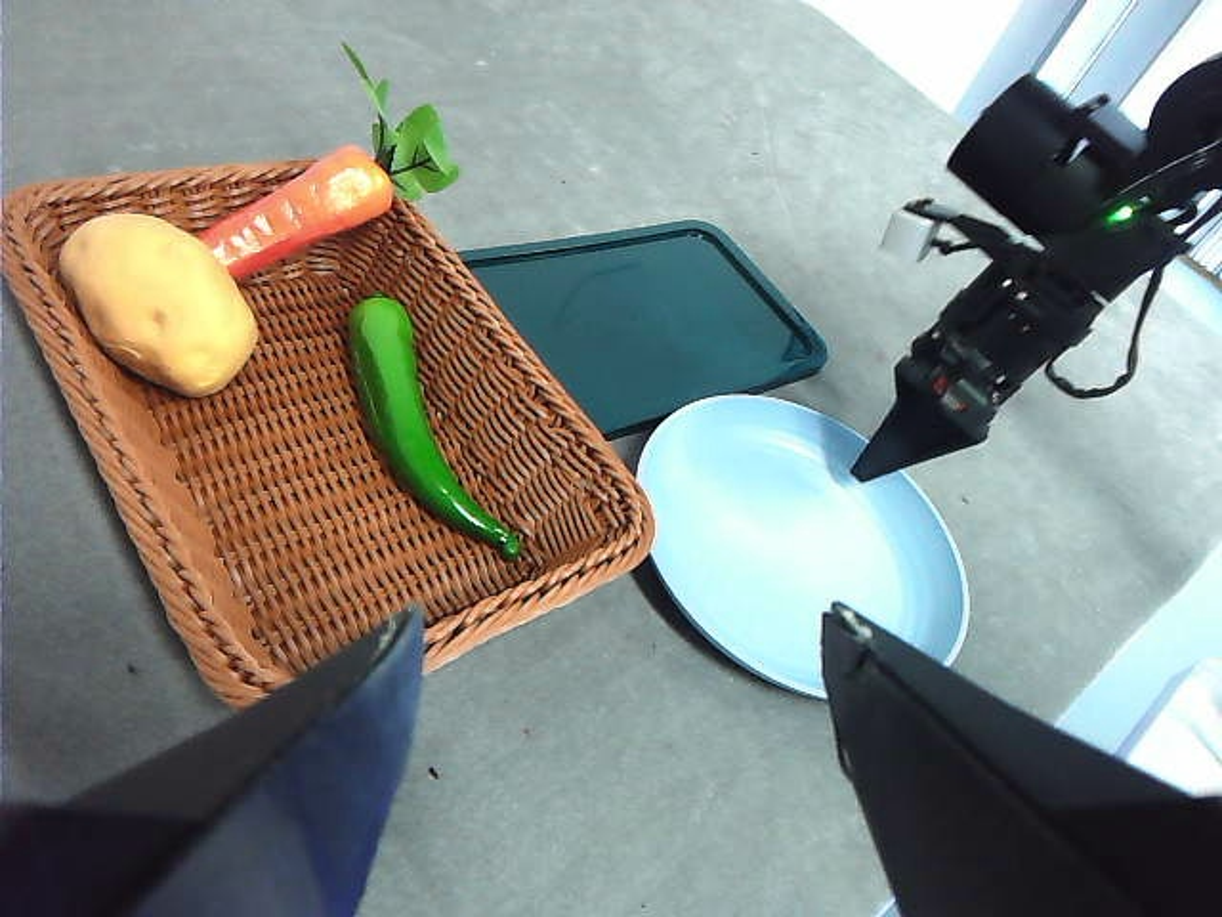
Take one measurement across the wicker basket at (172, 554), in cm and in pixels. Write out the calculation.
Actual span ~ 19.6 cm
Opposite edges: (107, 486), (492, 301)
Span in pixels = sqrt((492 - 107)**2 + (486 - 301)**2) = 427 px
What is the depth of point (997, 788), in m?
0.083
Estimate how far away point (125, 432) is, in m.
0.330
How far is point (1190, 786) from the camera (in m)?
0.484
